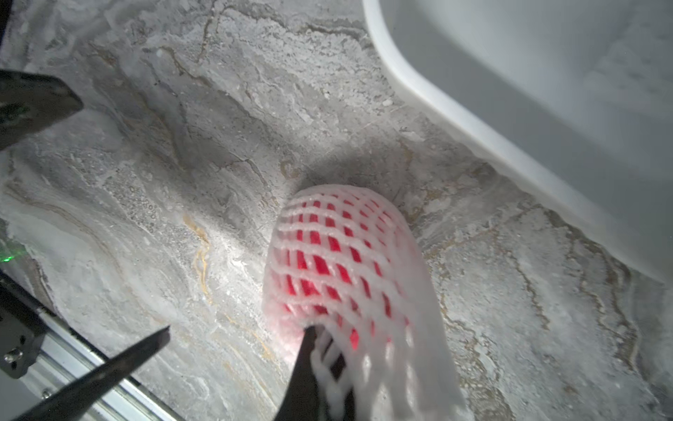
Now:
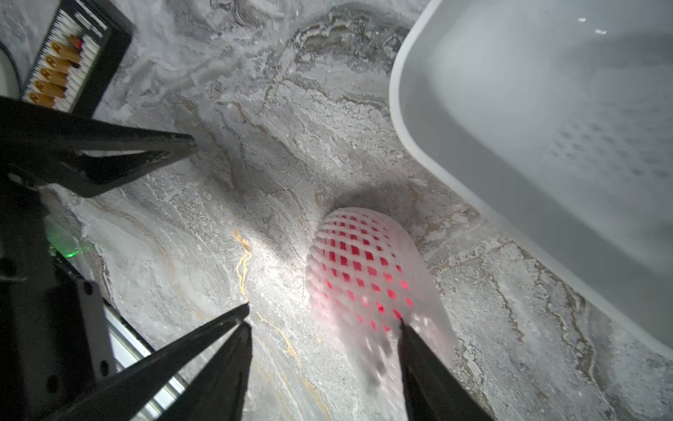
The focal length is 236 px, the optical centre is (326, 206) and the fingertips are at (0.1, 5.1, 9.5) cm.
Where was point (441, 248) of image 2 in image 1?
[444, 221]
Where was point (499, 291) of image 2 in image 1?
[519, 269]
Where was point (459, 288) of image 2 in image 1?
[468, 270]
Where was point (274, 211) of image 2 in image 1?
[231, 189]
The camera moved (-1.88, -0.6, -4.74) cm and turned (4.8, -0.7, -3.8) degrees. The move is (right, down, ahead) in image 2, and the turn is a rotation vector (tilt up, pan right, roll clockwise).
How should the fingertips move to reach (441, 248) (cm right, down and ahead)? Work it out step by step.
Same point in image 1: (444, 221)
Lens distortion: small
Without the rotation = (444, 221) rotated by (-4.8, 0.7, 3.8) degrees = (447, 249)
Shift in x = 447 - 441 = 6 px, too small to triangulate
Depth by eye ≈ 20.2 cm
Right of the camera ≈ 9.9 cm
Down from the camera ≈ 3.4 cm
Offset = (right, down, depth) - fingertips = (9.9, 3.4, 20.2) - (0.1, 5.1, 9.5) = (9.8, -1.7, 10.7) cm
Between the fingers? no
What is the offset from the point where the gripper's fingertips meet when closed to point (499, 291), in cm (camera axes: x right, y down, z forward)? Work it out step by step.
Same point in image 1: (519, 269)
Lens distortion: small
Without the rotation = (519, 269) rotated by (-4.8, 0.7, 3.8) degrees = (524, 305)
Shift in x = 524 - 499 = 25 px
Pixels from centre = 524 - 326 = 198 px
Depth = (focal length × move right - pixels from centre × move ahead) / shift = (236 × (-1.88) - 198 × (-4.74)) / 25 = (-443.68 - (-938.52)) / 25 = 494.84 / 25 = 19.8 cm
Right of the camera ≈ 14.6 cm
Down from the camera ≈ 6.7 cm
Offset = (right, down, depth) - fingertips = (14.6, 6.7, 19.8) - (0.1, 5.1, 9.5) = (14.5, 1.6, 10.3) cm
Between the fingers? no
